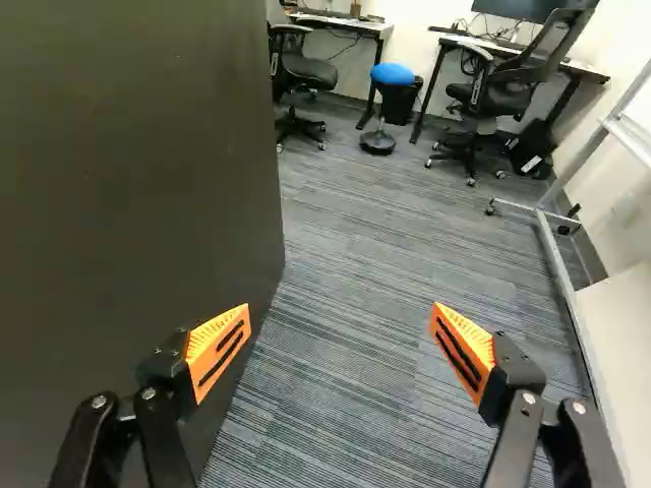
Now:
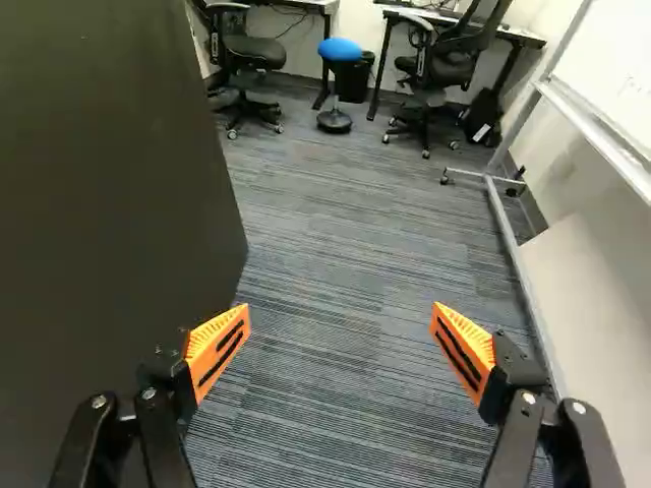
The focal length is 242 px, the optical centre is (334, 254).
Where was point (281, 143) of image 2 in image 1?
[323, 160]
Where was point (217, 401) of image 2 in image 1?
[243, 424]
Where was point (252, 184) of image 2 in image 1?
[293, 199]
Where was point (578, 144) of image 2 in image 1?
[645, 188]
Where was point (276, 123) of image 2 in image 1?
[320, 140]
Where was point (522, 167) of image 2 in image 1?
[577, 204]
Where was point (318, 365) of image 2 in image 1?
[349, 400]
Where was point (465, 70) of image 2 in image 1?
[520, 101]
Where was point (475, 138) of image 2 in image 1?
[524, 169]
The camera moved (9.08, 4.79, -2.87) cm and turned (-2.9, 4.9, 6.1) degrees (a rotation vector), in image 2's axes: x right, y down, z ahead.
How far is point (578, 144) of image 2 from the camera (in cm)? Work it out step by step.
In image 1: (645, 188)
Lens distortion: too large to triangulate
Estimated depth ≈ 129.3 cm
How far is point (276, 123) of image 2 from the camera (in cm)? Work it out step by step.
In image 1: (320, 140)
Lens distortion: small
Without the rotation = (320, 140) rotated by (2.9, -4.9, -6.1) degrees = (285, 127)
Parallax in x = 285 − 276 = 9 px, too small to triangulate
Estimated depth ≈ 201.7 cm
